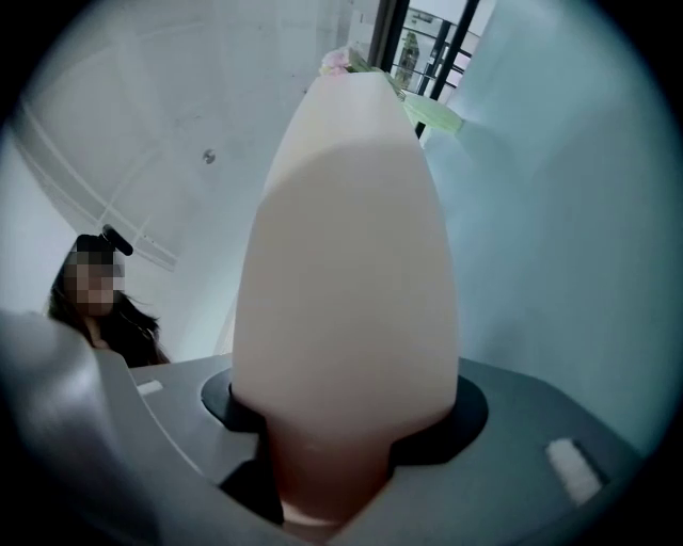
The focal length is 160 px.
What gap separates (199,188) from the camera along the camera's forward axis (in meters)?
1.85

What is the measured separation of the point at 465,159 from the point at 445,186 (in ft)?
0.22

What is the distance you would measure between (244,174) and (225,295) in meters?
2.08

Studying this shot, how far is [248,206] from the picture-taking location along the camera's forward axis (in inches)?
89.70

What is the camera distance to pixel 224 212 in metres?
2.14

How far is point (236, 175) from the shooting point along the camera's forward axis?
2301 millimetres

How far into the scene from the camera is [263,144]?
2.52 meters

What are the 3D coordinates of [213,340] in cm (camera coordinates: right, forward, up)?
(-167.4, 167.4, -97.8)

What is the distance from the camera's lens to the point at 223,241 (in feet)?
6.76

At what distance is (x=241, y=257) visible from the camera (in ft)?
6.86

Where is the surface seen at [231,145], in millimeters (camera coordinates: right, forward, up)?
(-1811, 1950, 1988)

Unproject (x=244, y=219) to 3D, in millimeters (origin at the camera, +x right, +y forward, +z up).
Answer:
(-1497, 2225, 735)

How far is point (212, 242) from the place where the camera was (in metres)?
2.01

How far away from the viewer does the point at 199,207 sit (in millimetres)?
2009
